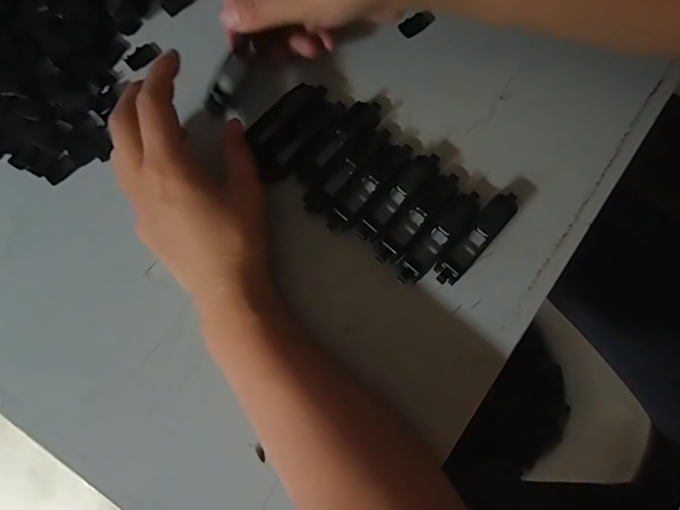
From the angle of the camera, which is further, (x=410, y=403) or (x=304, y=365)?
(x=410, y=403)

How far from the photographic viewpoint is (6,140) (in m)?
0.322

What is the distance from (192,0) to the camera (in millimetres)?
345

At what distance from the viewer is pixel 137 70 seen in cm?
33.2

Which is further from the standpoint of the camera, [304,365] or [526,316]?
[526,316]

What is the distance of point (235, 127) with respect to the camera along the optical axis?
29.6 centimetres

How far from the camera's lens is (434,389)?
0.282 metres

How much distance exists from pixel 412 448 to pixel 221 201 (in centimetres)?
17.0

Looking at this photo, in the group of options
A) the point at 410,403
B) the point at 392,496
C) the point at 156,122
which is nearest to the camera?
the point at 392,496

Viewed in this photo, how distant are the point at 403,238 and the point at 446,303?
4.9 centimetres

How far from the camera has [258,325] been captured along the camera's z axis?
0.800 ft

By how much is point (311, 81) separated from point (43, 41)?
186 mm

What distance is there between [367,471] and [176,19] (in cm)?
32.4

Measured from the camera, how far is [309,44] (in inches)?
11.99

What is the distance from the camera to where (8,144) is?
32.1 centimetres

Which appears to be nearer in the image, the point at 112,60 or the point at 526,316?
the point at 526,316

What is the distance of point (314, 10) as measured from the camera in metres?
0.269

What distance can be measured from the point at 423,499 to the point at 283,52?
0.928 ft

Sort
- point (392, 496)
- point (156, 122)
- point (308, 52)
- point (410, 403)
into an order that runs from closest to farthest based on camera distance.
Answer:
point (392, 496), point (156, 122), point (410, 403), point (308, 52)

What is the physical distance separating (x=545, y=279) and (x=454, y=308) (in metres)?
0.062

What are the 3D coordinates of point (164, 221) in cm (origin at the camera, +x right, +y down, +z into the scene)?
(-9.4, -1.8, 25.5)

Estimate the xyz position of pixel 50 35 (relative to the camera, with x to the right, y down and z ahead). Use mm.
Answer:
(-199, -151, 330)

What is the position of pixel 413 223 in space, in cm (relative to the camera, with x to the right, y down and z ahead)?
(4.9, -2.0, 30.5)
